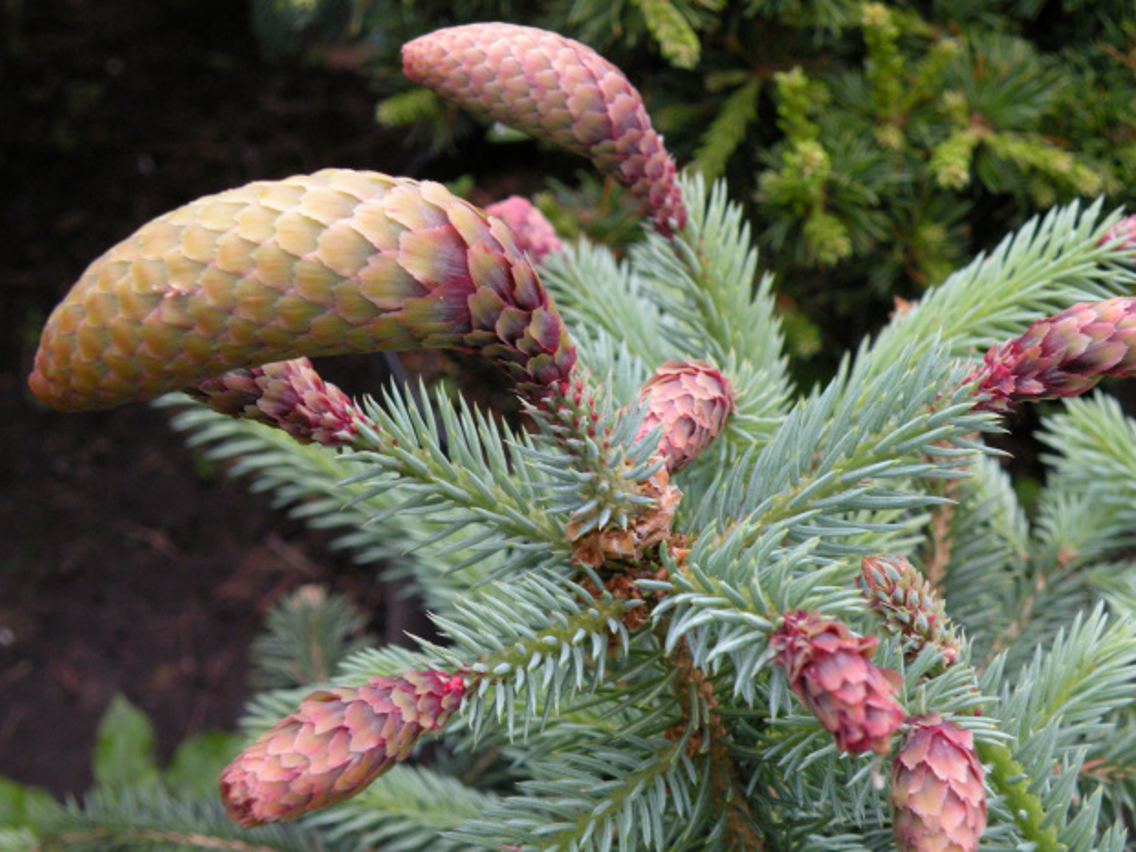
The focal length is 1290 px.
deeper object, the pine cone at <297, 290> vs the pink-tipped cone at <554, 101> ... pink-tipped cone
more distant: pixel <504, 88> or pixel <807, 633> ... pixel <504, 88>
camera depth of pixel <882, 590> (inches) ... 10
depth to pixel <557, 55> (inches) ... 11
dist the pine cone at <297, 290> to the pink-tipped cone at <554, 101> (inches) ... 4
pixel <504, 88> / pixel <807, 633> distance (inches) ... 5
